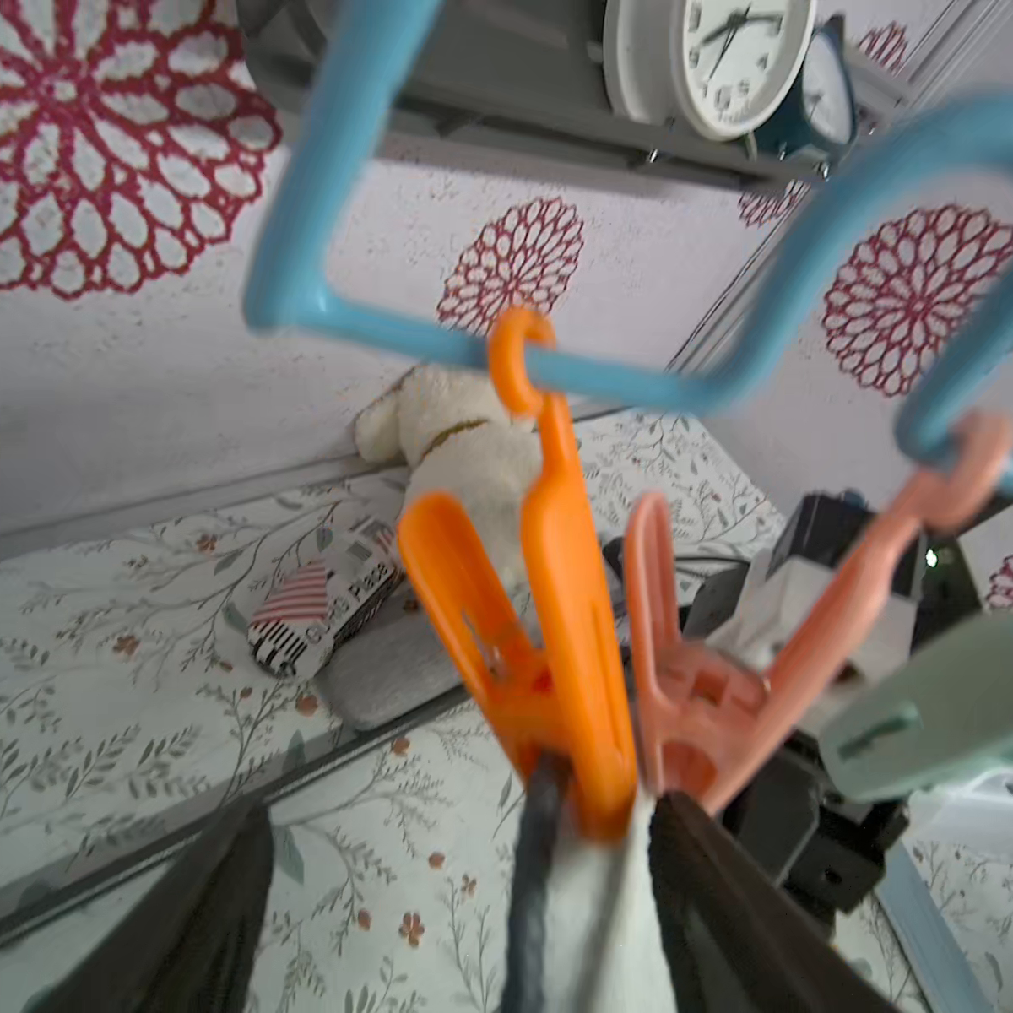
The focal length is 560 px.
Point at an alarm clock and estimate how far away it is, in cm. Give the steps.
Location: (702, 61)
Edge pixels: (605, 70), (799, 70)
Size in pixels = 799 - 605 = 194 px
Real size: about 11.6 cm
Depth = focal length * real size / size in pixels = 560 * 11.6 / 194 = 33.5 cm
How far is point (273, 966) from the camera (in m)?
0.082
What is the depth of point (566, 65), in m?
0.317
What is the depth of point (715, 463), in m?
0.861
